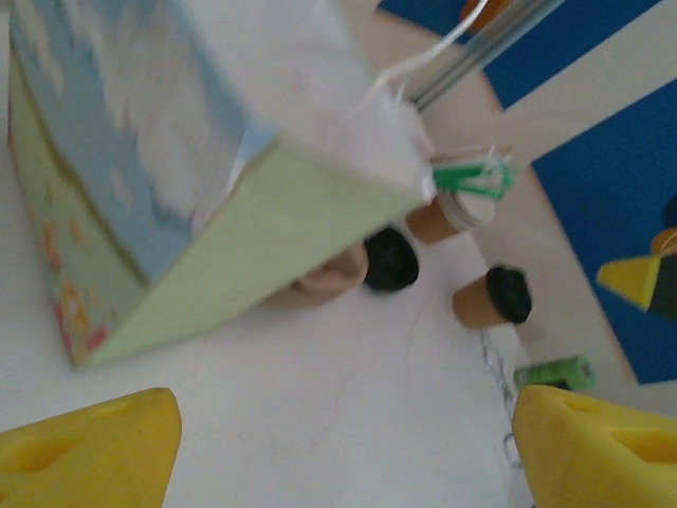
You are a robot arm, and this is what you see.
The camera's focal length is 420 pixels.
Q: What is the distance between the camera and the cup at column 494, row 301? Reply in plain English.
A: It's 22.4 in away.
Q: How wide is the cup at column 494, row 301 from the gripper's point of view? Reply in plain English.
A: Approximately 3.0 in.
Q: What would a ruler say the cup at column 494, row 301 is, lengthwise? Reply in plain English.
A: I'd put the cup at column 494, row 301 at 4.3 in.
